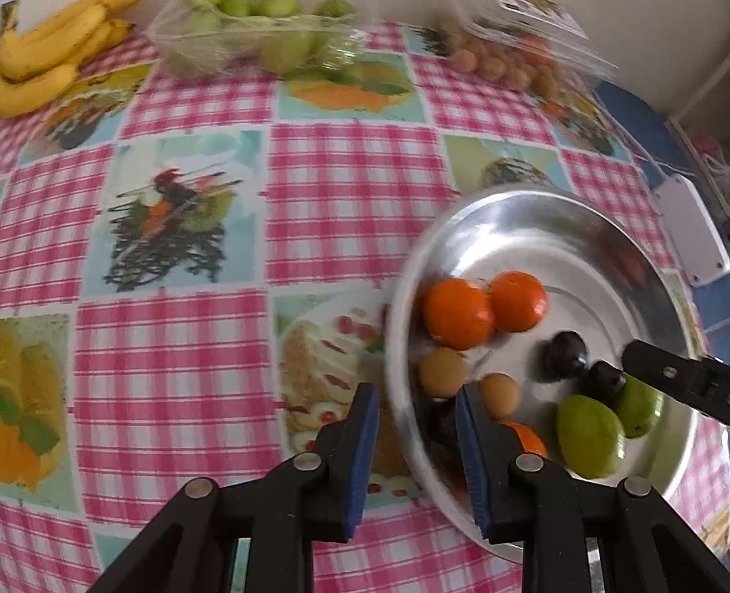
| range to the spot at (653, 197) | 29.4 cm |
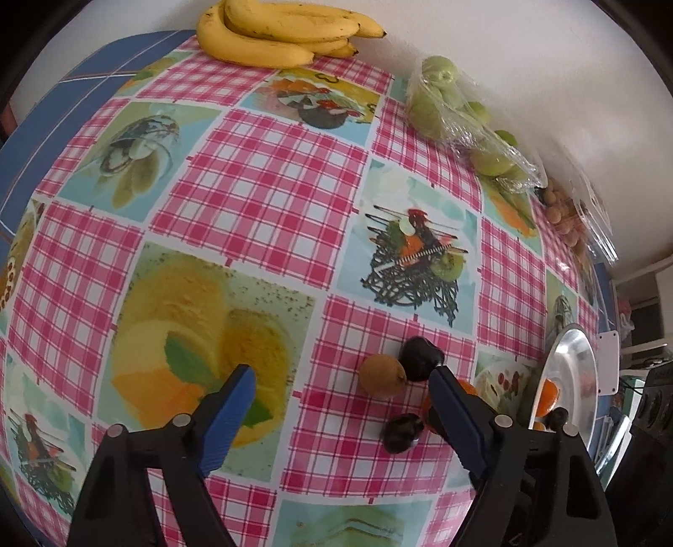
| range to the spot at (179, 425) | 6.4 cm |
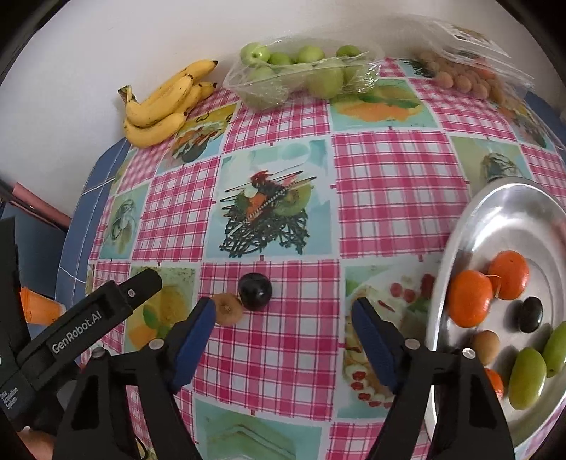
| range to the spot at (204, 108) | 30.4 cm |
